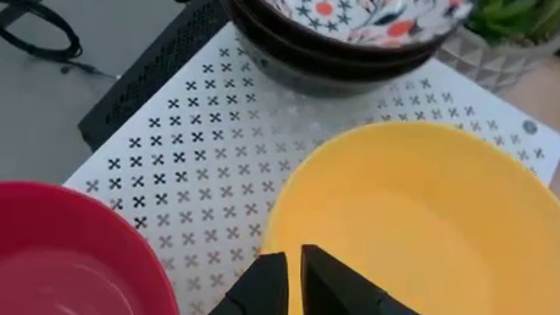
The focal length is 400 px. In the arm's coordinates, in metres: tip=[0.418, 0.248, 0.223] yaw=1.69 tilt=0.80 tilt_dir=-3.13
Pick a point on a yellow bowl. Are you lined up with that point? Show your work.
Yellow bowl: pixel (432, 235)
Spot straight below the gripper: (253, 309)
Gap right in the image: about 0.076 m
Gap up in the image: about 0.026 m
Image right, in the arm's axes = (cos(yaw), sin(yaw)) = (cos(1.69), sin(1.69)) = (-0.119, 0.993)
Image up, in the arm's axes = (-sin(yaw), cos(yaw)) = (-0.993, -0.119)
Move = gap right * image right + gap up * image up = 0.076 * (-0.119, 0.993) + 0.026 * (-0.993, -0.119) = (-0.035, 0.072) m
Goal = tip + move = (0.418, 0.248) + (-0.035, 0.072) = (0.383, 0.320) m
Length of the move = sqrt((-0.035)^2 + 0.072^2) = 0.080 m
Lined up (within 0.02 m)? 0.080 >= 0.02, so no
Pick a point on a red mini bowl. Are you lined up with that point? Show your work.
Red mini bowl: pixel (6, 270)
Spot straight below the gripper: (253, 309)
Gap right in the image: about -0.107 m
Gap up in the image: about 0.010 m
Image right, in the arm's axes = (cos(yaw), sin(yaw)) = (cos(1.69), sin(1.69)) = (-0.119, 0.993)
Image up, in the arm's axes = (-sin(yaw), cos(yaw)) = (-0.993, -0.119)
Move = gap right * image right + gap up * image up = -0.107 * (-0.119, 0.993) + 0.010 * (-0.993, -0.119) = (0.003, -0.107) m
Goal = tip + move = (0.418, 0.248) + (0.003, -0.107) = (0.421, 0.141) m
Length of the move = sqrt(0.003^2 + (-0.107)^2) = 0.107 m
Lined up (within 0.02 m)? 0.107 >= 0.02, so no
